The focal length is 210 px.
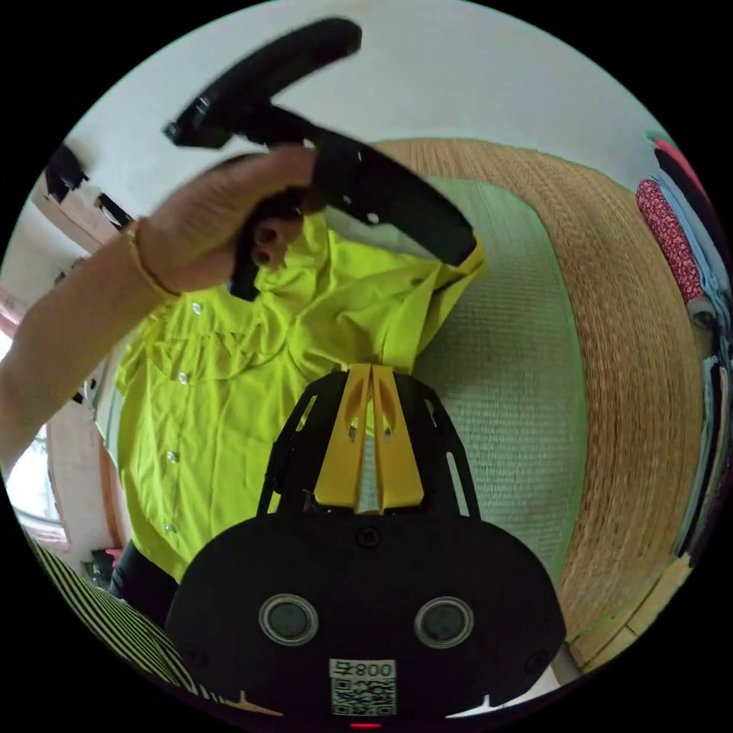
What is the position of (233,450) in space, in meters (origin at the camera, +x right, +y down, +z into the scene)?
(-0.167, 0.095, 0.223)

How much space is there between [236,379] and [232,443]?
8.3 centimetres

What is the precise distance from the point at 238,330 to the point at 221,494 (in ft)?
0.737

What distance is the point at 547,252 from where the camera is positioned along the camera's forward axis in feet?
0.652

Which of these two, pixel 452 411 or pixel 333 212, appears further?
pixel 333 212

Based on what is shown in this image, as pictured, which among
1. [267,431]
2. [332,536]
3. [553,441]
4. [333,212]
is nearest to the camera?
[332,536]

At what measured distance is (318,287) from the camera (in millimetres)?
249

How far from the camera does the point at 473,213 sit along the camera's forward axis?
24.0cm

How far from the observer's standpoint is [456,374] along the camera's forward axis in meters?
0.192

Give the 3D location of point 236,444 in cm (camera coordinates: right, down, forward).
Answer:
(-16.2, 8.7, 22.4)

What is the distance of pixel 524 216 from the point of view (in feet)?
0.724

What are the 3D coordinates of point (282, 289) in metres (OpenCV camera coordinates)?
(-0.114, -0.109, 0.256)

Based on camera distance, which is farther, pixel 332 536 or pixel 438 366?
pixel 438 366

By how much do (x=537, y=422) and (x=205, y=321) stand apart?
1.553 feet

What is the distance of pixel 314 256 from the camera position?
26.2 cm

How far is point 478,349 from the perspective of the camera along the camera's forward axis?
19.3 centimetres

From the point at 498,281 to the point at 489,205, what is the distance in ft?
0.521

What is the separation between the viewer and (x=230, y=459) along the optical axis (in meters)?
0.221

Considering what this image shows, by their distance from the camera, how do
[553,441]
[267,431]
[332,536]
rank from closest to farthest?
[332,536] → [553,441] → [267,431]

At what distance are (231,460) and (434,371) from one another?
0.840ft

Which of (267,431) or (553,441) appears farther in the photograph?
(267,431)

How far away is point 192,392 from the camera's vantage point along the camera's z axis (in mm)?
270

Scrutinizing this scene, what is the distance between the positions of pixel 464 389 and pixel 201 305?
42.0 cm
